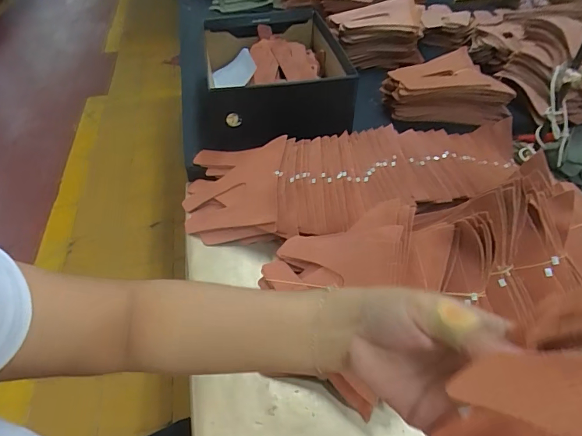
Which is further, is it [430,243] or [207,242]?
[207,242]

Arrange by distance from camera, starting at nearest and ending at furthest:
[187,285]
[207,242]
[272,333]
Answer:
1. [272,333]
2. [187,285]
3. [207,242]

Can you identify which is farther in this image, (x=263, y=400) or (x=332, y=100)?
(x=332, y=100)

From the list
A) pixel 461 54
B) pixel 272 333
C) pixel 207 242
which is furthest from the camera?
pixel 461 54

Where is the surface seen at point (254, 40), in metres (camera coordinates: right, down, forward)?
(-0.080, -0.390, 0.884)

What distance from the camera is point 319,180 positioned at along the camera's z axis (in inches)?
23.68

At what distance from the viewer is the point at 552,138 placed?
67.5 centimetres

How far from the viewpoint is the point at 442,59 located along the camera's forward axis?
780 millimetres

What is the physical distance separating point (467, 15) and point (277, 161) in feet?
2.505

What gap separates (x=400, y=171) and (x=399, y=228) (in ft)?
0.752

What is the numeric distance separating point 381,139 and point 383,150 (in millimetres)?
25

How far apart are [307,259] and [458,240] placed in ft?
0.552

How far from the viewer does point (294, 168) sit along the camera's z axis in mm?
610

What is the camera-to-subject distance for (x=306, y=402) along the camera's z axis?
440mm

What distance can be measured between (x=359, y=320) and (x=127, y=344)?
18.4 centimetres

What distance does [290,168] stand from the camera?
611mm

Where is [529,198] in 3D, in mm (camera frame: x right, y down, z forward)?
(252, -21, 424)

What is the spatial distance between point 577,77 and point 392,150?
0.282 m

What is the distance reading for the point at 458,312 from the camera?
211 mm

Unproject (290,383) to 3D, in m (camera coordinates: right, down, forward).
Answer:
(0.000, 0.187, 0.456)

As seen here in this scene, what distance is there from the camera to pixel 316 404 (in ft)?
1.439

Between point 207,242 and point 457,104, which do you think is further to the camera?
point 457,104

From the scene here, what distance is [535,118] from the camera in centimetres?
71.4
